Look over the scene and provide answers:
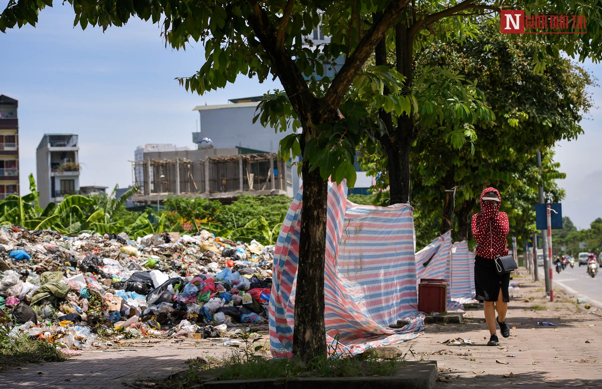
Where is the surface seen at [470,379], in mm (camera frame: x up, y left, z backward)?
(-1795, -1649, -5965)

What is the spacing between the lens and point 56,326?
10.5 m

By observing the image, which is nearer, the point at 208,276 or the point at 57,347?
the point at 57,347

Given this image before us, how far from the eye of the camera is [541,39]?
10133mm

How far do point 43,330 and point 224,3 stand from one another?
22.2 ft

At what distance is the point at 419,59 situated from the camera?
630 inches

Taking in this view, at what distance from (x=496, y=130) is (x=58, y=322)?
1127cm

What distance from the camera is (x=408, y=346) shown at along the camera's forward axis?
8273 mm

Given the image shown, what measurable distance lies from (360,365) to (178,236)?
19504mm

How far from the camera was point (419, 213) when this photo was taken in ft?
67.7

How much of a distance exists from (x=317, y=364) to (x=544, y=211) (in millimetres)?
13535

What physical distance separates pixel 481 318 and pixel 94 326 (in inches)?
305

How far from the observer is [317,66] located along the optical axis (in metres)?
6.75

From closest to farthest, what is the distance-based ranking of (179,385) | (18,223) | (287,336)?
(179,385), (287,336), (18,223)

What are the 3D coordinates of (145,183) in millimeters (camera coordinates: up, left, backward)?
(1214, 16802, -66562)

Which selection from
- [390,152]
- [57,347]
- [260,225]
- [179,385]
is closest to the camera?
[179,385]

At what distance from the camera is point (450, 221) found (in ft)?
57.4

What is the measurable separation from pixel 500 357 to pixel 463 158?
10.3 metres

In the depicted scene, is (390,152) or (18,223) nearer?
(390,152)

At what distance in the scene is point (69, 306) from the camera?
11594mm

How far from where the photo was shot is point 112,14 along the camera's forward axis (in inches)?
197

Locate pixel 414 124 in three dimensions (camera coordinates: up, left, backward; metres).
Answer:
(1.19, -1.93, -10.47)

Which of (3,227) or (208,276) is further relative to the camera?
(3,227)
